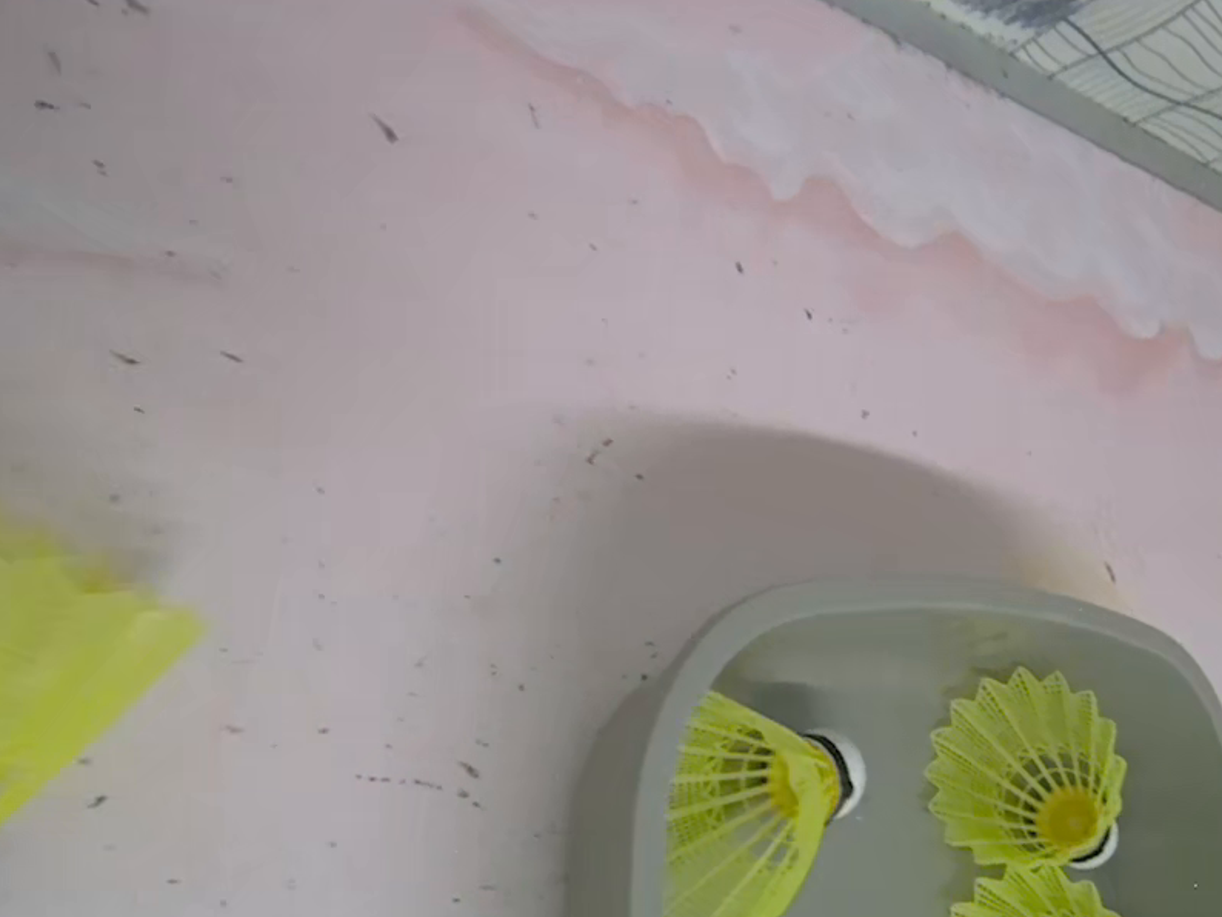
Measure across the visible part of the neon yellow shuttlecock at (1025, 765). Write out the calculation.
True size ~ 6.2 cm
Opposite edges: (927, 768), (1124, 764)
Apparent size = sqrt((1124 - 927)**2 + (768 - 764)**2) = 197 px
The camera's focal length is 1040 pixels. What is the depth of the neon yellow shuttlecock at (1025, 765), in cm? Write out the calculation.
Distance = focal length * true size / apparent size = 1040 * 6.2 / 197 = 32.7 cm
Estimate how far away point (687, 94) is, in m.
0.34
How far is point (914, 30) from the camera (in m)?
0.42
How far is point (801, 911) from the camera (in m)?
0.32
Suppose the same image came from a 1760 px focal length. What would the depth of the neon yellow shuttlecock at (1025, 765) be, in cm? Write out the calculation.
Distance = focal length * true size / apparent size = 1760 * 6.2 / 197 = 55.4 cm
